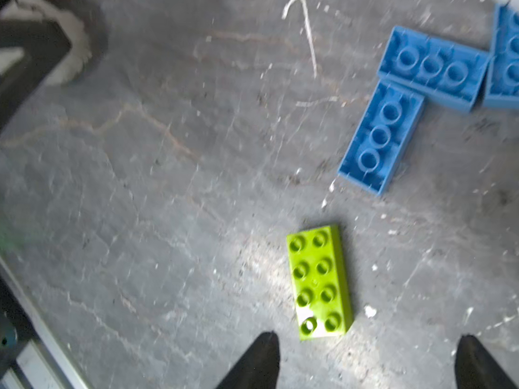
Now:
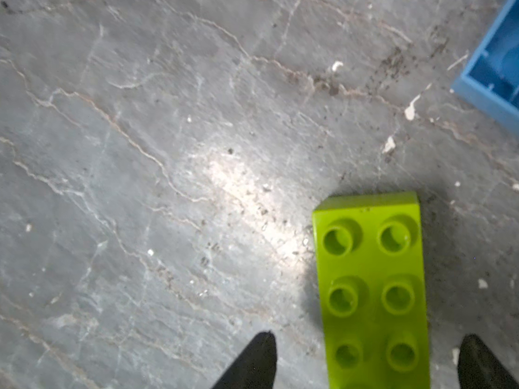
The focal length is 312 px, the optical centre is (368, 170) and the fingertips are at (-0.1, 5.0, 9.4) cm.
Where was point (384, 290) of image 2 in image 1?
[316, 265]
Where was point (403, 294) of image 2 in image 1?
[324, 266]
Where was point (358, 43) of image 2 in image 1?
[307, 160]
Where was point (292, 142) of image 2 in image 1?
[280, 208]
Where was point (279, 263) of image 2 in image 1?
[277, 269]
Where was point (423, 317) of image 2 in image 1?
[335, 277]
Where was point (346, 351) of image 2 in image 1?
[301, 298]
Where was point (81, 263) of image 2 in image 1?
[181, 281]
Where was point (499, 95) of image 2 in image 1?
[356, 177]
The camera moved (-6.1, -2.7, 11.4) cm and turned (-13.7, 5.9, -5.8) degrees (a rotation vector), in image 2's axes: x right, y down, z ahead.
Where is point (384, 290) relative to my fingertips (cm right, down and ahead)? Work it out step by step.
Same point in image 1: (316, 265)
Lens distortion: small
Corrected for the turn = (316, 265) rotated by (13.7, -5.9, 5.8) degrees = (279, 182)
Parallax in y = 182 − 290 = -108 px
Pixels from centre = 182 − 170 = 12 px
Depth = (focal length × move down − pixels from centre × move ahead) / parallax = (312 × (-2.7) − 12 × 11.4) / (-108) = (-842.4 − 136.8) / (-108) = -979.2 / (-108) = 9.1 cm
Right of the camera ≈ 0.5 cm
Down from the camera ≈ 3.3 cm
From the fingertips = (right, down, depth) − fingertips = (0.5, 3.3, 9.1) − (-0.1, 5.0, 9.4) = (0.6, -1.7, -0.3) cm
Is that point where the fingertips would close? maybe
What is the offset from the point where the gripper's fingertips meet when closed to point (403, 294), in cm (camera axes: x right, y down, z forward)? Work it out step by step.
Same point in image 1: (324, 266)
Lens distortion: small
Corrected for the turn = (324, 266) rotated by (13.7, -5.9, 5.8) degrees = (287, 183)
Parallax in x = 287 − 403 = -116 px
Pixels from centre = 287 − 368 = -81 px
Depth = (focal length × move right − pixels from centre × move ahead) / parallax = (312 × (-6.1) − (-81) × 11.4) / (-116) = (-1903.2 − (-923.4)) / (-116) = -979.8 / (-116) = 8.4 cm
Right of the camera ≈ 1.0 cm
Down from the camera ≈ 3.2 cm
From the fingertips = (right, down, depth) − fingertips = (1.0, 3.2, 8.4) − (-0.1, 5.0, 9.4) = (1.1, -1.8, -1.0) cm
Is that point where the fingertips would close? no
